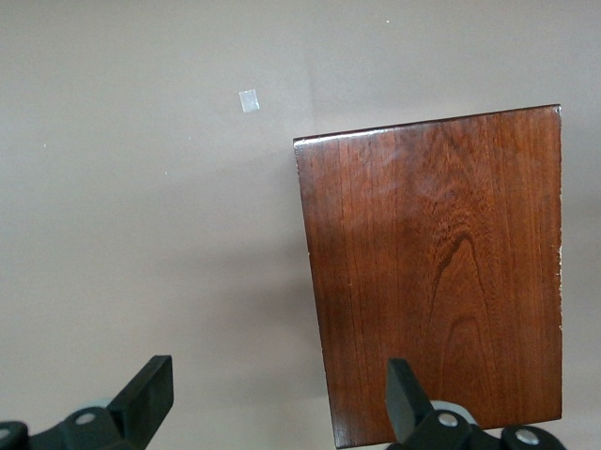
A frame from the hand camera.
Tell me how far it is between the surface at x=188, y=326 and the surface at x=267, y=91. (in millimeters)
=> 392 mm
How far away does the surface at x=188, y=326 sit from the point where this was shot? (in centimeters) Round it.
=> 60 cm
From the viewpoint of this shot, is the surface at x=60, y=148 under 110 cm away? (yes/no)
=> Yes
